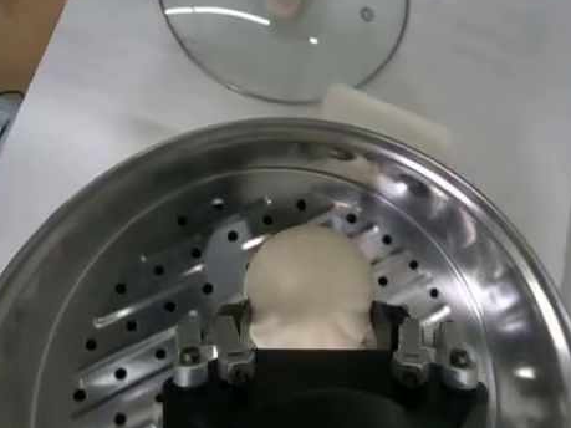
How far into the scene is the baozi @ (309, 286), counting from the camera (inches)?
8.8 in

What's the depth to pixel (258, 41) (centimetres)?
44.1 cm

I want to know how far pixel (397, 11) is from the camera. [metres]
0.465 m

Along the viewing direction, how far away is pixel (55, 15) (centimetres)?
119.6 cm

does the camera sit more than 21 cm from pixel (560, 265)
yes

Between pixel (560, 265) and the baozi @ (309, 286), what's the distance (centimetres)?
36.9 cm

